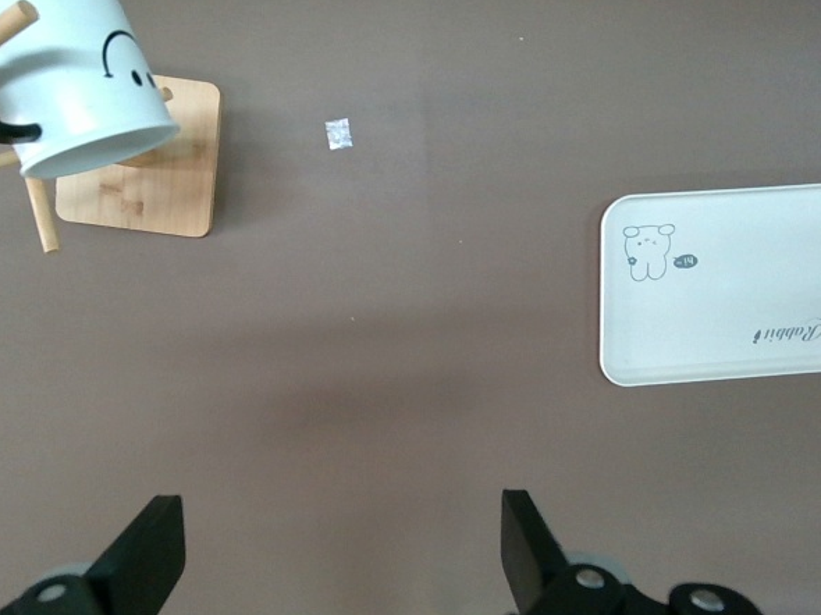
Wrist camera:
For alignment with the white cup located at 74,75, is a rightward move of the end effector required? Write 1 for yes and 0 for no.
0
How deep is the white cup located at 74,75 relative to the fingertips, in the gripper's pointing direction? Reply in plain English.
Along the gripper's pointing direction, the white cup located at 74,75 lies ahead of the fingertips by 140mm.
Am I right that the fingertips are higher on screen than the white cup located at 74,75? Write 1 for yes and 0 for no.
0.
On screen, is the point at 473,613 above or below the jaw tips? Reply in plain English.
The point at 473,613 appears below the jaw tips in the image.
